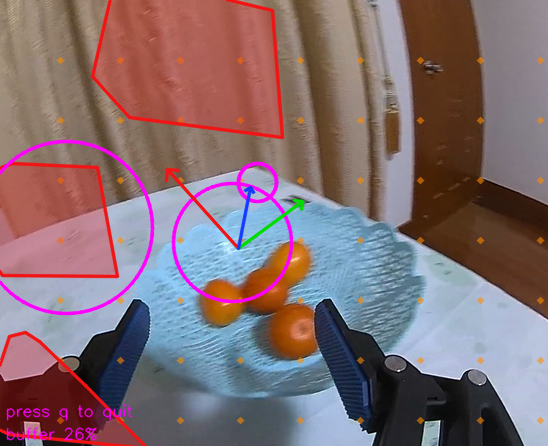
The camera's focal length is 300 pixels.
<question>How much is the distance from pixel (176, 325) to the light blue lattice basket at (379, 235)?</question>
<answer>About 18.2 centimeters.</answer>
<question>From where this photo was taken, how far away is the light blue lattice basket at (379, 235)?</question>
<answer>About 25.0 centimeters.</answer>
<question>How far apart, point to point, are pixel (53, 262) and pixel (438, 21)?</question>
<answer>About 193.1 centimeters.</answer>
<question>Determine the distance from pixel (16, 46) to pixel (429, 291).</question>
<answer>About 88.2 centimeters.</answer>
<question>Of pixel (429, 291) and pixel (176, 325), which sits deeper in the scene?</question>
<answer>Pixel (429, 291).</answer>
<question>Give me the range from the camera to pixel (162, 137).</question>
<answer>About 71.0 centimeters.</answer>
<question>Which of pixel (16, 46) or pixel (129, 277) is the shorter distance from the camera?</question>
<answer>Pixel (129, 277).</answer>
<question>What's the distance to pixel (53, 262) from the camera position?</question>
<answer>About 36.2 centimeters.</answer>
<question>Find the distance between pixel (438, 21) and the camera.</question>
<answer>About 120.4 centimeters.</answer>
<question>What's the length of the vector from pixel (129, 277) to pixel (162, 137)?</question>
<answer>About 49.9 centimeters.</answer>
